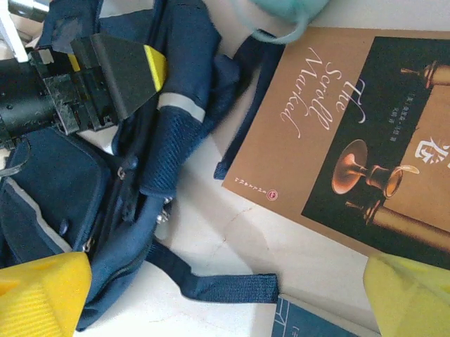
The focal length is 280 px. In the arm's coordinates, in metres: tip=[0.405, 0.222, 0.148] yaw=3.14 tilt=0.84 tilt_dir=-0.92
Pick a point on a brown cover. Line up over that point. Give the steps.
Brown cover: pixel (344, 152)
Spot straight below the gripper: (327, 239)
Error right in the picture ≈ 0.019 m
Error up in the picture ≈ 0.060 m
Picture right, in the arm's axes = (cos(yaw), sin(yaw)) = (cos(3.14), sin(3.14)) = (-1.000, 0.002)
Picture up, in the arm's axes = (-sin(yaw), cos(yaw)) = (-0.002, -1.000)
Move = error right × picture right + error up × picture up = 0.019 × (-1.000, 0.002) + 0.060 × (-0.002, -1.000) = (-0.019, -0.060) m
Goal = tip + move = (0.405, 0.222) + (-0.019, -0.060) = (0.386, 0.162) m
Length of the move = √((-0.019)² + (-0.060)²) = 0.063 m
Lined up before moving (within 0.02 m)? 0.063 ≥ 0.02, so no
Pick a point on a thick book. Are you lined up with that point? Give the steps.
Thick book: pixel (297, 319)
Spot straight below the gripper: (327, 239)
Error right in the picture ≈ -0.022 m
Error up in the picture ≈ -0.056 m
Picture right, in the arm's axes = (cos(yaw), sin(yaw)) = (cos(3.14), sin(3.14)) = (-1.000, 0.002)
Picture up, in the arm's axes = (-sin(yaw), cos(yaw)) = (-0.002, -1.000)
Move = error right × picture right + error up × picture up = -0.022 × (-1.000, 0.002) + (-0.056) × (-0.002, -1.000) = (0.022, 0.056) m
Goal = tip + move = (0.405, 0.222) + (0.022, 0.056) = (0.427, 0.278) m
Length of the move = √(0.022² + 0.056²) = 0.060 m
Lined up (within 0.02 m)? 0.060 ≥ 0.02, so no
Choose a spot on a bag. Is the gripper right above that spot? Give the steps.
Bag: pixel (79, 198)
Spot straight below the gripper: (327, 239)
Error right in the picture ≈ -0.232 m
Error up in the picture ≈ 0.034 m
Picture right, in the arm's axes = (cos(yaw), sin(yaw)) = (cos(3.14), sin(3.14)) = (-1.000, 0.002)
Picture up, in the arm's axes = (-sin(yaw), cos(yaw)) = (-0.002, -1.000)
Move = error right × picture right + error up × picture up = -0.232 × (-1.000, 0.002) + 0.034 × (-0.002, -1.000) = (0.232, -0.034) m
Goal = tip + move = (0.405, 0.222) + (0.232, -0.034) = (0.637, 0.188) m
Length of the move = √(0.232² + (-0.034)²) = 0.234 m
Lined up (within 0.02 m)? 0.234 ≥ 0.02, so no
